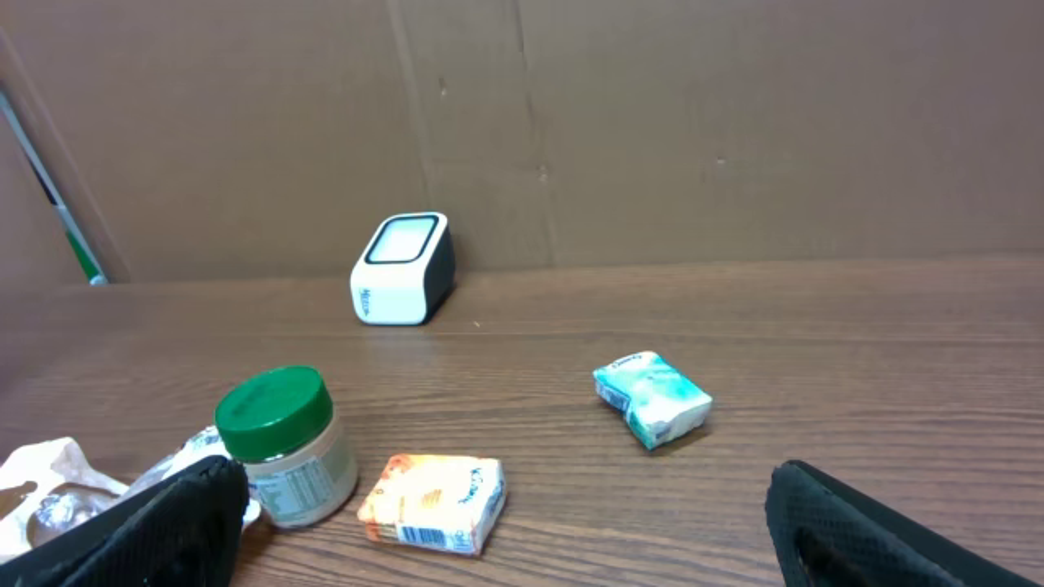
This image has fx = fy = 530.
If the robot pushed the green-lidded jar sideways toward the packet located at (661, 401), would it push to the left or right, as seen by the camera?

Right.

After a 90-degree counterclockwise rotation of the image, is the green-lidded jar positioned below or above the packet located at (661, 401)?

Below.

